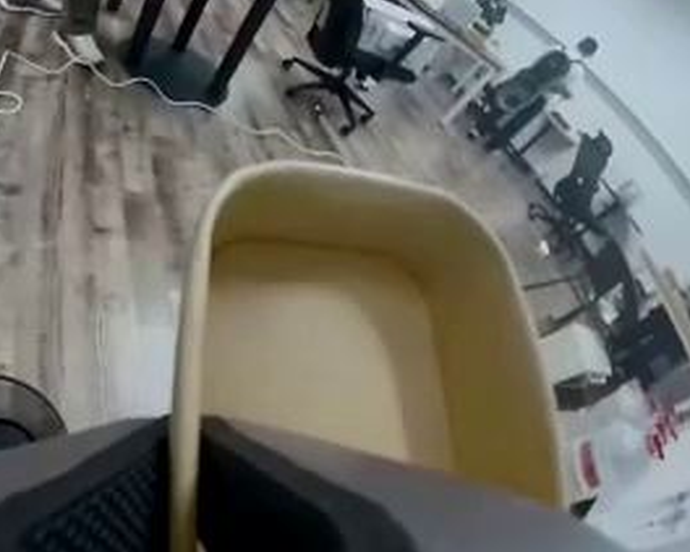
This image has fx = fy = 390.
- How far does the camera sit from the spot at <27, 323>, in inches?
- It's 26.8 in away.
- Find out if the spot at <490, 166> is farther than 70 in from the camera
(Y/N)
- Y
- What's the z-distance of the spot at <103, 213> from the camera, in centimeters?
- The camera is 94.5 cm from the spot at <103, 213>.
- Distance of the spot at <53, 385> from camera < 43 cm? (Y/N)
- N
